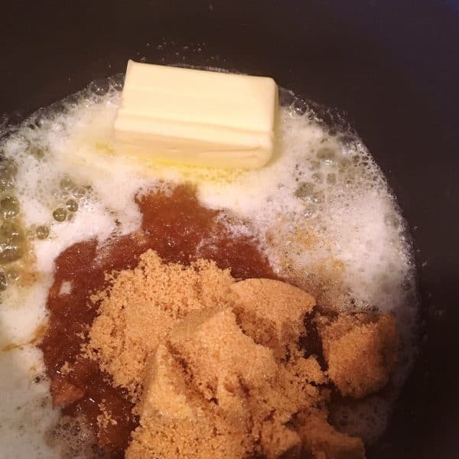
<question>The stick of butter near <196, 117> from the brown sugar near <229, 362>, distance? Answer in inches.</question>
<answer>5.1 inches.</answer>
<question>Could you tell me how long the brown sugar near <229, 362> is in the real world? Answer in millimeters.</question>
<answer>143 millimeters.</answer>
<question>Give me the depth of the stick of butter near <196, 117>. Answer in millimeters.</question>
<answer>414 millimeters.</answer>
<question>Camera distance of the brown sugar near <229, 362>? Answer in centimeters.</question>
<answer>36.9 centimeters.</answer>
